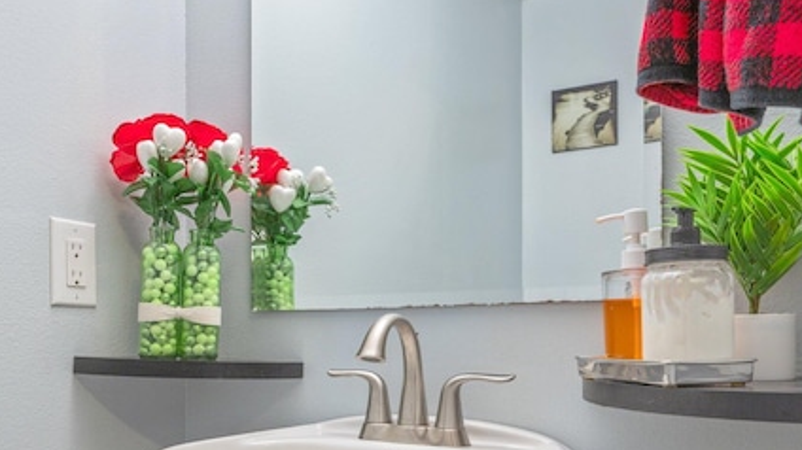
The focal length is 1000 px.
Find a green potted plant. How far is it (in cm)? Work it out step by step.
Location: (757, 225)
Endpoints: (748, 135), (774, 379)
Apparent span = √((774 − 748)² + (379 − 135)²) = 245 px
Actual span ≈ 25.3 cm
Distance = focal length × actual span / apparent span = 1000 × 25.3 / 245 = 103.3 cm
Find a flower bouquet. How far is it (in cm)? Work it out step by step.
Location: (167, 197)
Endpoints: (174, 116), (184, 356)
Apparent span = √((184 − 174)² + (356 − 116)²) = 240 px
Actual span ≈ 31.8 cm
Distance = focal length × actual span / apparent span = 1000 × 31.8 / 240 = 132.5 cm
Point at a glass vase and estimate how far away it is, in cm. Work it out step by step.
Location: (159, 294)
Endpoints: (157, 358), (161, 224)
Apparent span = √((161 − 157)² + (358 − 224)²) = 134 px
Actual span ≈ 17.7 cm
Distance = focal length × actual span / apparent span = 1000 × 17.7 / 134 = 132.1 cm
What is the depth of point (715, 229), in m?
1.05
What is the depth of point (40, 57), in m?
1.27
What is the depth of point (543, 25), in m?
1.26
